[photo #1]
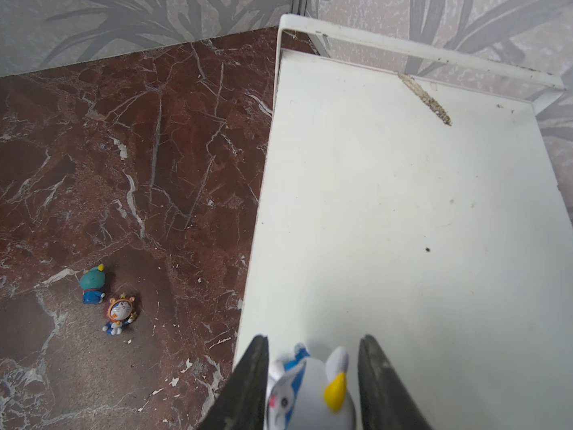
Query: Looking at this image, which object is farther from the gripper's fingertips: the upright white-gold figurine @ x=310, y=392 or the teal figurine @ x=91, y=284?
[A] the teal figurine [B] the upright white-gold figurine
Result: [A] the teal figurine
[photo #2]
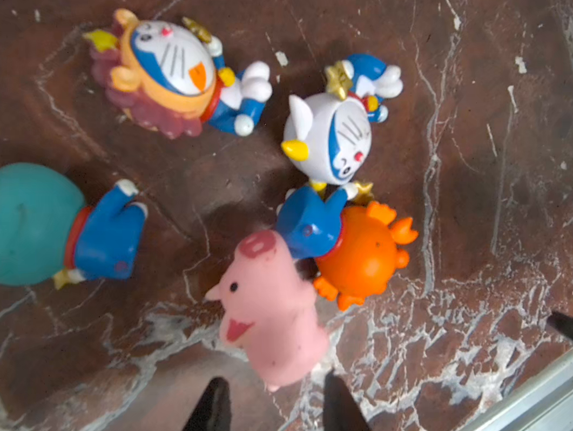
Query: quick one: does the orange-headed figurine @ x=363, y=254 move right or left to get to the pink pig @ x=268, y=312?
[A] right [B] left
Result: [B] left
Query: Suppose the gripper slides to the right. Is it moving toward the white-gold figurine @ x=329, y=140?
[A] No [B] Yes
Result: [B] Yes
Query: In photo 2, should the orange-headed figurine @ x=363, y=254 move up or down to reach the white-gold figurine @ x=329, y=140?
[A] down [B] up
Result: [B] up
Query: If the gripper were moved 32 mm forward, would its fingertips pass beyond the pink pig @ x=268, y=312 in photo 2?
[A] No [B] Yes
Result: [B] Yes
